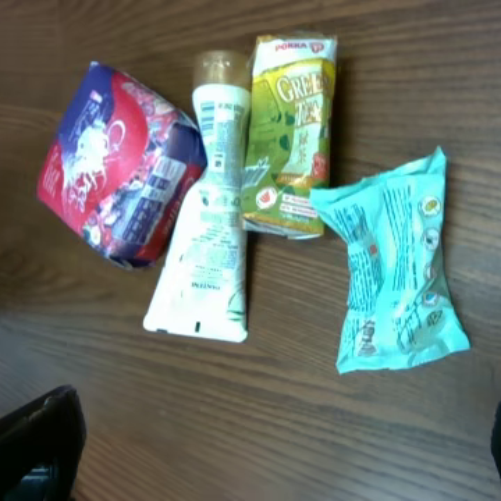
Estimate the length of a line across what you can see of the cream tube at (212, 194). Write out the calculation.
Actual size: about 21.1 cm
Edges: (194, 336), (231, 52)
Size in pixels = sqrt((231 - 194)^2 + (336 - 52)^2) = 286 px
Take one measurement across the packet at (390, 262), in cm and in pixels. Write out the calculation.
Actual size: about 11.9 cm
Edges: (377, 176), (408, 368)
Size in pixels = sqrt((408 - 377)^2 + (368 - 176)^2) = 194 px
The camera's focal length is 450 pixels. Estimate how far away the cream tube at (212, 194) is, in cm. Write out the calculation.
Depth = focal length * actual size / size in pixels = 450 * 21.1 / 286 = 33.2 cm
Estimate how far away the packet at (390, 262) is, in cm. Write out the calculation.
Depth = focal length * actual size / size in pixels = 450 * 11.9 / 194 = 27.6 cm
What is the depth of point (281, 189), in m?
0.28
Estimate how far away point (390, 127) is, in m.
0.31
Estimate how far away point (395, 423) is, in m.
0.29
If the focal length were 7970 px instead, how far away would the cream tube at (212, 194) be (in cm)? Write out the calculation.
Depth = focal length * actual size / size in pixels = 7970 * 21.1 / 286 = 588.0 cm
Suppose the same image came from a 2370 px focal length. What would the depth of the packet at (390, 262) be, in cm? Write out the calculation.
Depth = focal length * actual size / size in pixels = 2370 * 11.9 / 194 = 145.4 cm
